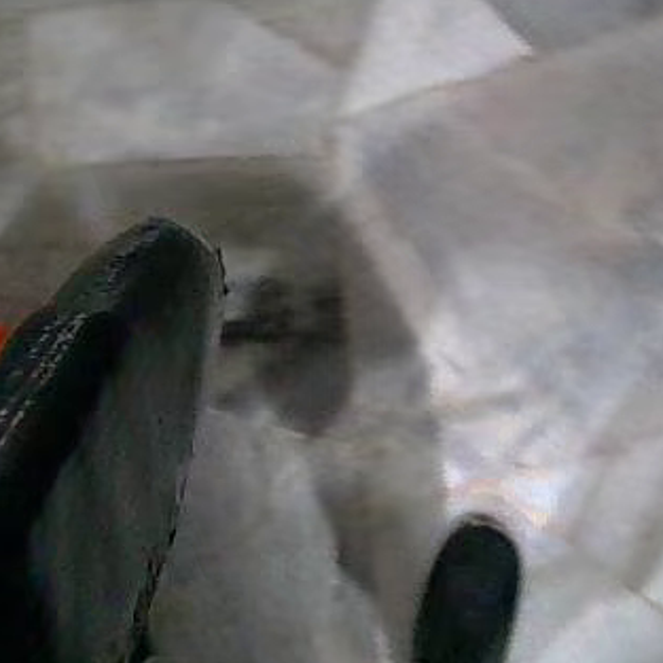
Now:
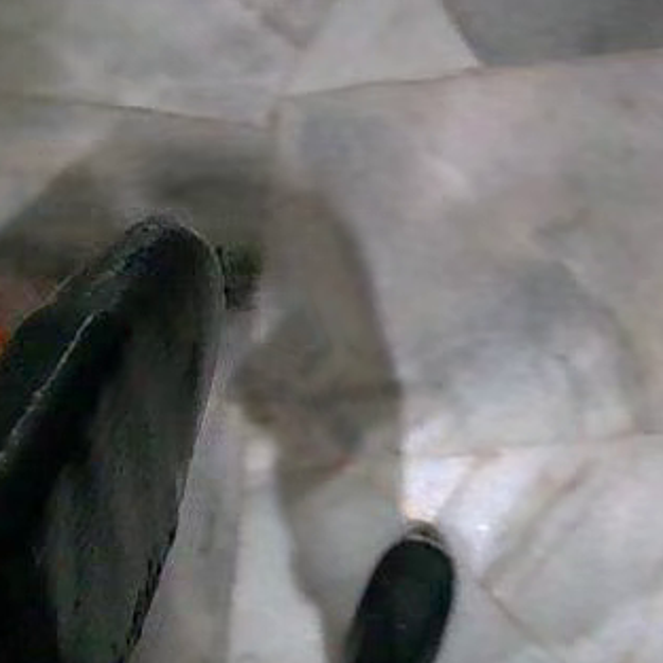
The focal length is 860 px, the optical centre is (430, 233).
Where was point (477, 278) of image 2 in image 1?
[570, 271]
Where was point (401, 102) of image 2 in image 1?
[458, 104]
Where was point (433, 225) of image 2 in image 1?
[514, 225]
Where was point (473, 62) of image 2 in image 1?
[525, 50]
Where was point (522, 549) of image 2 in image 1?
out of view
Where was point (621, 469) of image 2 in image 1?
out of view
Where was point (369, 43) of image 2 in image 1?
[414, 50]
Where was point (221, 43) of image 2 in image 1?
[262, 77]
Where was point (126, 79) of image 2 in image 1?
[173, 131]
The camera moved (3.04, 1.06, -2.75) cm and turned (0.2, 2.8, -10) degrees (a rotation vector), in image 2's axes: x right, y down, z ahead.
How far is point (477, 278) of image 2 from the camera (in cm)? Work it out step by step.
In image 1: (570, 271)
Lens distortion: small
Without the rotation = (570, 271) rotated by (-0.2, -2.8, 10) degrees = (518, 294)
Parallax in x = 518 − 477 = 41 px
Pixels from centre = 518 − 430 = 88 px
Depth = (focal length × move right − pixels from centre × move ahead) / parallax = (860 × 3.04 − 88 × (-2.75)) / 41 = (2614.4 − (-242)) / 41 = 2856.4 / 41 = 69.7 cm
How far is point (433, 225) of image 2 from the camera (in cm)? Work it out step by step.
In image 1: (514, 225)
Lens distortion: small
Without the rotation = (514, 225) rotated by (-0.2, -2.8, 10) degrees = (472, 239)
Parallax in x = 472 − 433 = 39 px
Pixels from centre = 472 − 430 = 42 px
Depth = (focal length × move right − pixels from centre × move ahead) / parallax = (860 × 3.04 − 42 × (-2.75)) / 39 = (2614.4 − (-115.5)) / 39 = 2729.9 / 39 = 70.0 cm
